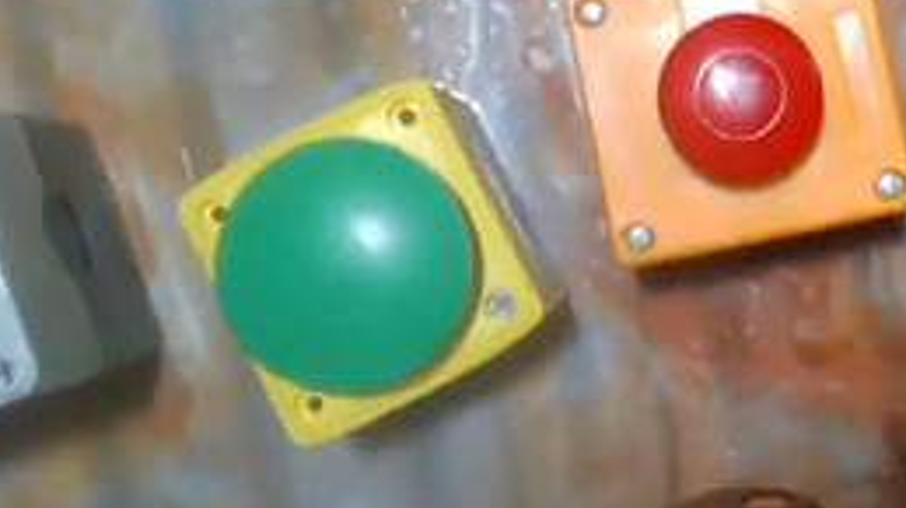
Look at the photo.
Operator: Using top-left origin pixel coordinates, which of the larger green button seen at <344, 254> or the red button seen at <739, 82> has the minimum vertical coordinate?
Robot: the red button
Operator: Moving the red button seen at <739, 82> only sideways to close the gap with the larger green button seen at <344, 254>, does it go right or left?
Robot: left
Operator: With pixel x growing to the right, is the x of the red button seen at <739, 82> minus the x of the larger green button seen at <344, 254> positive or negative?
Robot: positive
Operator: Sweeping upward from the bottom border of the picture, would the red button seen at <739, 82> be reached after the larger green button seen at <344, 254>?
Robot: yes
